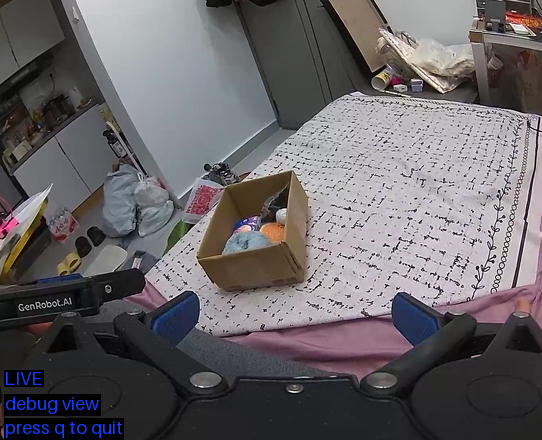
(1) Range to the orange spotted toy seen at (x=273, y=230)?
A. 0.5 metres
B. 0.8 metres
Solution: A
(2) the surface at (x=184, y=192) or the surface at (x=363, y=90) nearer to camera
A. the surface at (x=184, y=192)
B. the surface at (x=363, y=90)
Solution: B
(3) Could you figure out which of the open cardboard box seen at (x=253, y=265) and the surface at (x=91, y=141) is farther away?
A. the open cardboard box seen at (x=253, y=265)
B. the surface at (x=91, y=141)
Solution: B
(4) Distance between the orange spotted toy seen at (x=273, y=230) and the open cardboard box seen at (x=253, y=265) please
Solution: 0.1 metres
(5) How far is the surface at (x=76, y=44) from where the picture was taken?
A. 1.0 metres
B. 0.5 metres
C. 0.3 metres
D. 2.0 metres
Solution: D
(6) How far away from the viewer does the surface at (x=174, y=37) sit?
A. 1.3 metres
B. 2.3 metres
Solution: A
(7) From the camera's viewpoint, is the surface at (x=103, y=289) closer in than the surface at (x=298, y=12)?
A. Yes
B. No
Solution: A
